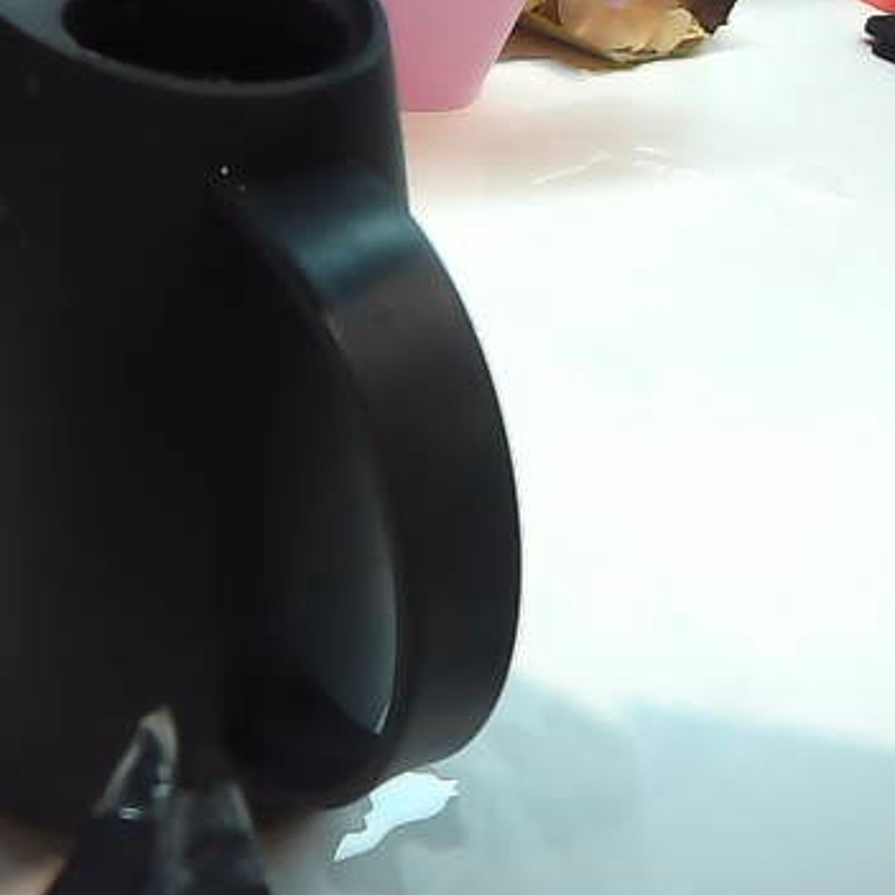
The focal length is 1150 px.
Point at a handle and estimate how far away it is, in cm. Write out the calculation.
Position in the image: (335, 238)
Endpoints: (351, 169), (415, 765)
Apparent size = sqrt((415 - 351)**2 + (765 - 169)**2) = 599 px
Real size ~ 9.7 cm
Depth = focal length * real size / apparent size = 1150 * 9.7 / 599 = 18.6 cm
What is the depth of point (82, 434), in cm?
20.1
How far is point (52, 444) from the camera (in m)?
0.20
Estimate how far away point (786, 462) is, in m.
0.40
